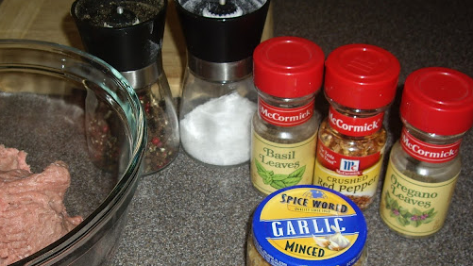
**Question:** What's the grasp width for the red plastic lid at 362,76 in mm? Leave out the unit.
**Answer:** 42

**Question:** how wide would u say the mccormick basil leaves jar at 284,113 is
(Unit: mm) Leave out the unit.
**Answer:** 38

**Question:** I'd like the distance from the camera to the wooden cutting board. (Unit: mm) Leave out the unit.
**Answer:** 711

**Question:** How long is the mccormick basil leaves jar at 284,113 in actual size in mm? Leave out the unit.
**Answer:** 95

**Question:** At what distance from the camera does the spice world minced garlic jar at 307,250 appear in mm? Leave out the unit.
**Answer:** 483

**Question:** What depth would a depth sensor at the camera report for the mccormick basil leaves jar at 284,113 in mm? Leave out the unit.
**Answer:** 528

